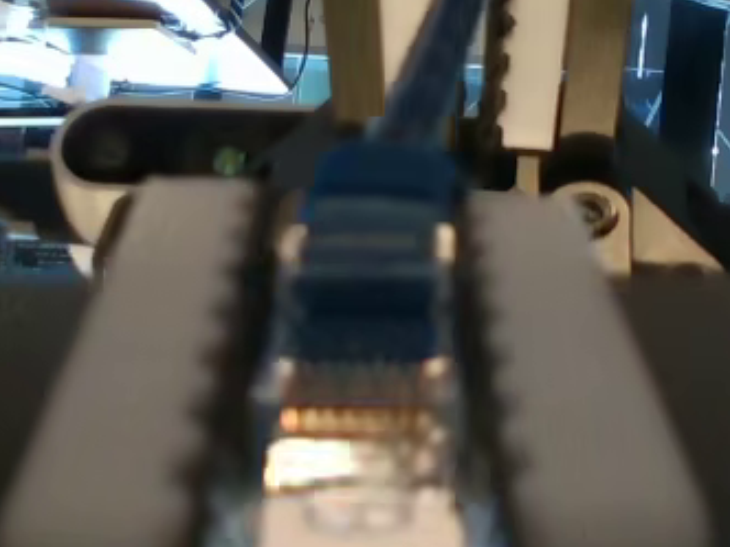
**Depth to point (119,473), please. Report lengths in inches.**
~3.4 in

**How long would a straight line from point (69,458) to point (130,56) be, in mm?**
~2046 mm

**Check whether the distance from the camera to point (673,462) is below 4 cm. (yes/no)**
no

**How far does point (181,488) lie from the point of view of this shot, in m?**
~0.084 m

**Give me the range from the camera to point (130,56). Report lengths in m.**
~2.074 m

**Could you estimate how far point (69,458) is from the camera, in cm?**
~8.7 cm

